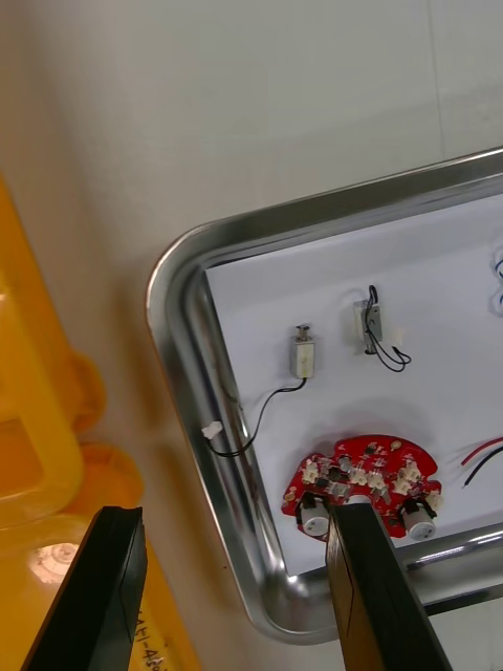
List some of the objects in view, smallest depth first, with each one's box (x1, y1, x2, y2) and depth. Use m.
- yellow plastic bin: [0, 180, 105, 528]; 0.152 m
- small motor with wire: [201, 324, 315, 458]; 0.213 m
- white paper sheet: [209, 196, 503, 575]; 0.220 m
- small motor with wire: [353, 285, 412, 372]; 0.221 m
- black wire: [205, 377, 307, 458]; 0.230 m
- black wire: [364, 285, 412, 372]; 0.231 m
- red circuit board: [282, 435, 441, 538]; 0.235 m
- yellow plastic bin: [0, 445, 200, 671]; 0.254 m
- metal tray: [147, 149, 503, 645]; 0.258 m

